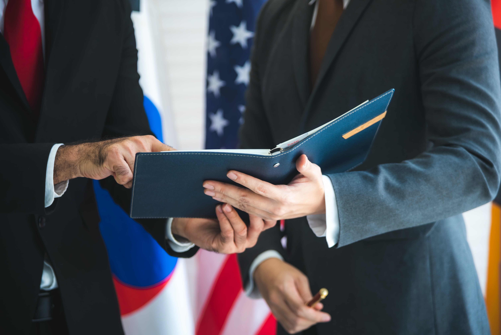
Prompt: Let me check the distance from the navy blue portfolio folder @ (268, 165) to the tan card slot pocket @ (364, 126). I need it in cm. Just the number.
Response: 18.2

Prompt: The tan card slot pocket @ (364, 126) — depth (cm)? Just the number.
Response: 69.9

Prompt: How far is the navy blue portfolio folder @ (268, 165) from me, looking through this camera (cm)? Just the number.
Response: 62.4

